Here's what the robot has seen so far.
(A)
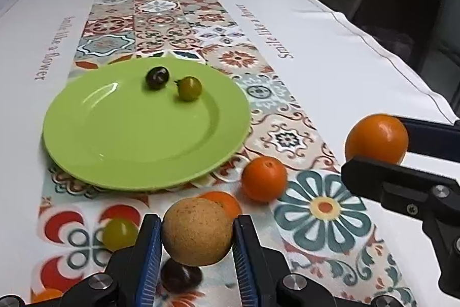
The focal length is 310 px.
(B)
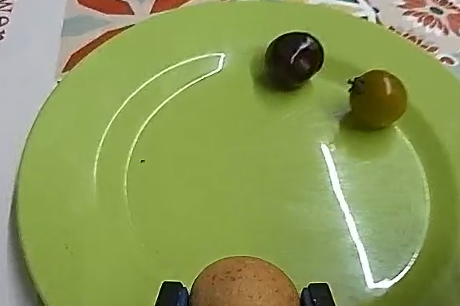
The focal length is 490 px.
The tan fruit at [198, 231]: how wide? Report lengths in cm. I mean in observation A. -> 3 centimeters.
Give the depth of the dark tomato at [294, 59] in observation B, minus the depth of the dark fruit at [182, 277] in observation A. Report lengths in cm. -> 4 centimeters.
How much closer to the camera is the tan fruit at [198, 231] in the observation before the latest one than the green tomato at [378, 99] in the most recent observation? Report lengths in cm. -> 11 centimeters.
